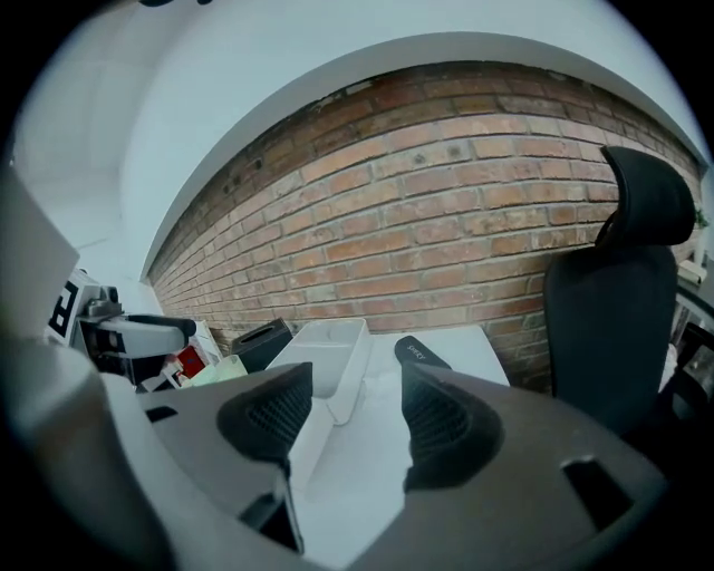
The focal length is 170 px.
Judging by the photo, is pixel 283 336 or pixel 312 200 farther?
pixel 283 336

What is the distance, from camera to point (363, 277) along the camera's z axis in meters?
0.459

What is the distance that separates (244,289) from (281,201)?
40.8cm

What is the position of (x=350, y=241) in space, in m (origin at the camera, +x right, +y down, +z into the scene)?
(-0.018, -0.110, 0.432)

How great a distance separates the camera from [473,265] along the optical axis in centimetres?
36.4

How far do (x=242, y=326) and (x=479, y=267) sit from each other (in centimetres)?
98.2

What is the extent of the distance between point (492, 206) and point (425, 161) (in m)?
0.186

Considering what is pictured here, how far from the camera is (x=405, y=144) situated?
0.312 meters

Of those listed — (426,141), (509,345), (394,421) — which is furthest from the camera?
(509,345)

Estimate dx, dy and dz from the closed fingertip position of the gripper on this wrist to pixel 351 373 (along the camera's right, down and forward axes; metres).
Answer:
(-0.004, 0.124, 0.202)

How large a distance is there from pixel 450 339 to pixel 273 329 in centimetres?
52.2

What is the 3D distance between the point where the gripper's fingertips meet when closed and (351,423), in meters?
0.255

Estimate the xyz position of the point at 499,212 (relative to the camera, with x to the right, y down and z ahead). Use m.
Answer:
(0.327, -0.164, 0.304)

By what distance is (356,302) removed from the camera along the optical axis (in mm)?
493

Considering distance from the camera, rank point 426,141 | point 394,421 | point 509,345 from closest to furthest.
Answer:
point 394,421 < point 426,141 < point 509,345

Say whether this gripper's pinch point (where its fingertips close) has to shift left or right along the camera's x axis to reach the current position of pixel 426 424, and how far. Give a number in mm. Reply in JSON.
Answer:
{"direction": "right", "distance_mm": 44}

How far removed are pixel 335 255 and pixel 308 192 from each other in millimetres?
191

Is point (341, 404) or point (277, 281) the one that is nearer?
point (341, 404)

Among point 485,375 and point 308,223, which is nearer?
point 485,375

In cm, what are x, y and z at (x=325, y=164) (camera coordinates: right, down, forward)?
(-8.3, -30.7, 37.7)

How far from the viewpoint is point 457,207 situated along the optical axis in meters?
0.332

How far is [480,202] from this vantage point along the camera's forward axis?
31.1 cm

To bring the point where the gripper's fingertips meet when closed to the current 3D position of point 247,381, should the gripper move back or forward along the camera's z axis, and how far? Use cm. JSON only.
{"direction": "back", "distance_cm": 5.0}

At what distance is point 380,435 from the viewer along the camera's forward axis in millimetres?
224

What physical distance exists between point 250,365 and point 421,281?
1.783 ft

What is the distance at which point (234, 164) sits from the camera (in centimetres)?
44.0

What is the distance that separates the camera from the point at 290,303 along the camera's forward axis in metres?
0.573
